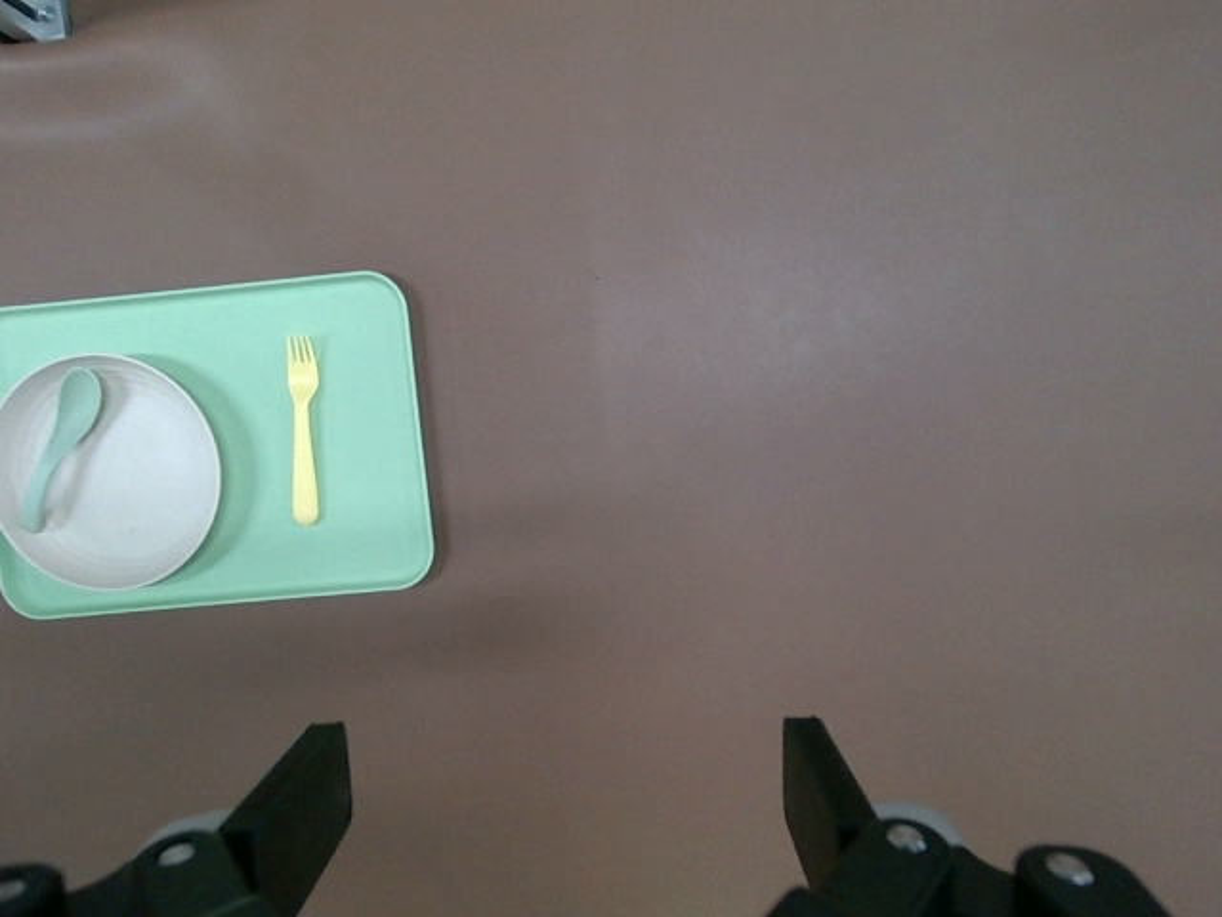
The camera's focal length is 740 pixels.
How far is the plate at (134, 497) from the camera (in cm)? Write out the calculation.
Actual size ≈ 19.8 cm
Opposite edges: (110, 356), (110, 589)
Size in pixels = 589 - 356 = 233 px
Depth = focal length × actual size / size in pixels = 740 × 19.8 / 233 = 62.9 cm
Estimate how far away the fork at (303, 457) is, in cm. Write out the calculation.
Actual size ≈ 15.7 cm
Opposite edges: (303, 337), (303, 524)
Size in pixels = 524 - 337 = 187 px
Depth = focal length × actual size / size in pixels = 740 × 15.7 / 187 = 62.1 cm
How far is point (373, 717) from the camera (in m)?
0.64
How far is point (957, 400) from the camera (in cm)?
60.6
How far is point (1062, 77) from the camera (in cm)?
58.3
